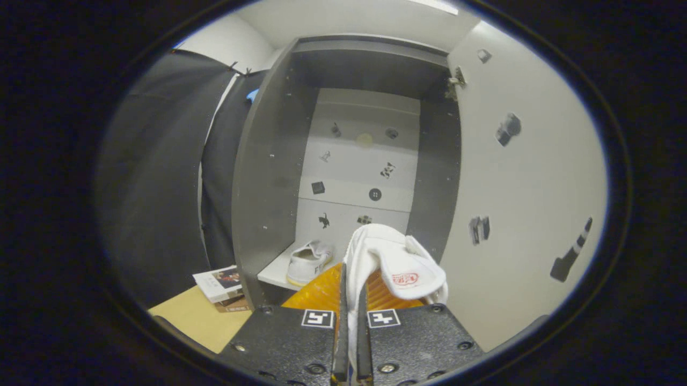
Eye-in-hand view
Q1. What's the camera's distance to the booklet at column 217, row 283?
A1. About 42.6 cm.

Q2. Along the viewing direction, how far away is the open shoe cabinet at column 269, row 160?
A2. Looks like 32.0 cm.

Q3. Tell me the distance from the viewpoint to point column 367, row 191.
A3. Close to 52.4 cm.

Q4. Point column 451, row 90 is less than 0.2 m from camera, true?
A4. Nope

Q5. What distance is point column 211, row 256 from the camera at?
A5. I'd say 77.7 cm.

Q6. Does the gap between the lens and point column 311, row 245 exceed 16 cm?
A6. Yep

